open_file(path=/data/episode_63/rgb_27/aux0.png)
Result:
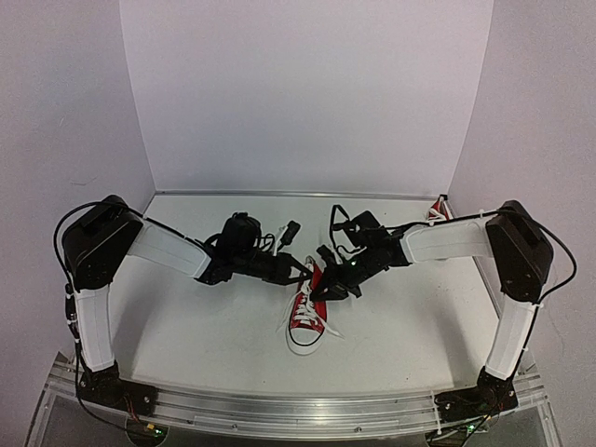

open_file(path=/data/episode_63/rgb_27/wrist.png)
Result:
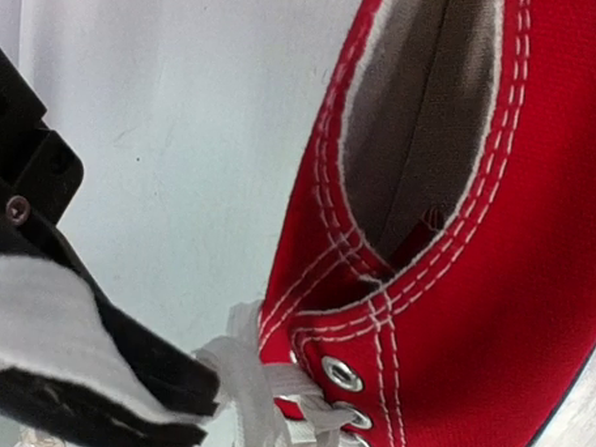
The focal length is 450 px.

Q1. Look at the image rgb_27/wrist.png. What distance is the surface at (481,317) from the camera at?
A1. 0.072m, roughly.

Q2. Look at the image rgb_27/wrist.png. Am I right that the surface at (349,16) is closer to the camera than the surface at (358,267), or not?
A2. no

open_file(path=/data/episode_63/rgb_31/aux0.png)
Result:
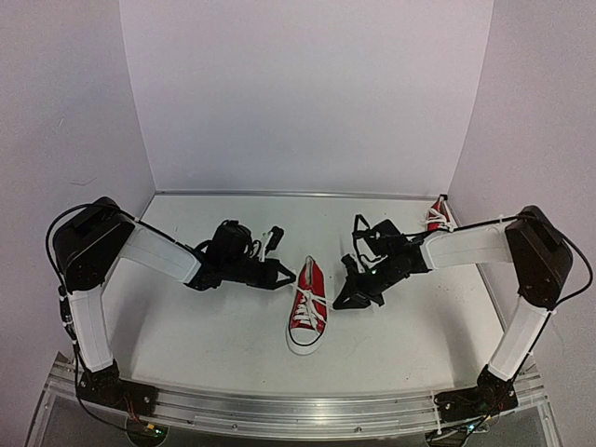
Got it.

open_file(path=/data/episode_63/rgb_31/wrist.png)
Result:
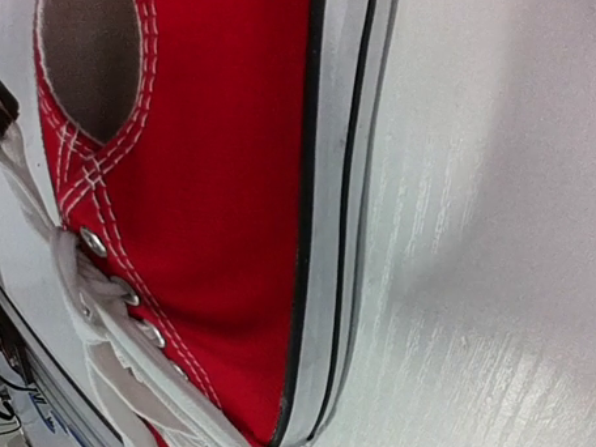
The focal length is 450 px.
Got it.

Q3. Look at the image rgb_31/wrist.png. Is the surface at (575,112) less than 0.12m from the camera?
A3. yes

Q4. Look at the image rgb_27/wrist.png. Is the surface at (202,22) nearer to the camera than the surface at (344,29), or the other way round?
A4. The surface at (344,29), I think.

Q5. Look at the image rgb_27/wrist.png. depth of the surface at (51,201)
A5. Somewhere near 0.110m.

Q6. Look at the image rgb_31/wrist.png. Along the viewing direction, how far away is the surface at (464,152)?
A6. Estimated at 0.098m.

